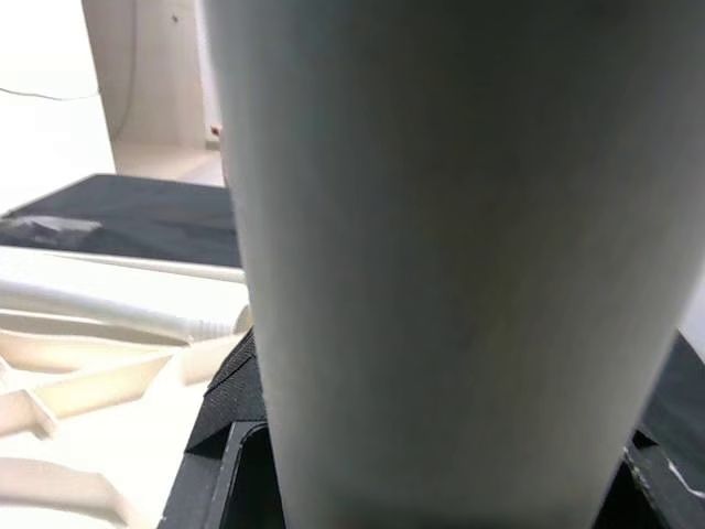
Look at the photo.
> Point (226, 375) vs point (415, 325): is the first one nearer the camera?
(A) No
(B) Yes
A
> How far does the camera sit from point (39, 234)?
(A) 98.7 cm
(B) 54.1 cm
B
> Compute the depth of point (152, 292) in camera coordinates.
(A) 17.3 cm
(B) 35.3 cm
(C) 8.5 cm
(D) 71.8 cm
B
> What's the camera depth reading for point (470, 507)?
(A) 5.5 cm
(B) 2.9 cm
(C) 10.3 cm
A
> Point (138, 387) is how far from the camera?
(A) 66.1 cm
(B) 30.1 cm
(C) 13.7 cm
B
> How far is point (82, 342) from me, looking through this camera?
(A) 65.8 cm
(B) 130.6 cm
(C) 33.2 cm
C
> How far do you reckon point (470, 507) is from point (39, 234)?
(A) 63.8 cm
(B) 98.2 cm
(C) 41.4 cm
(D) 151.2 cm
A
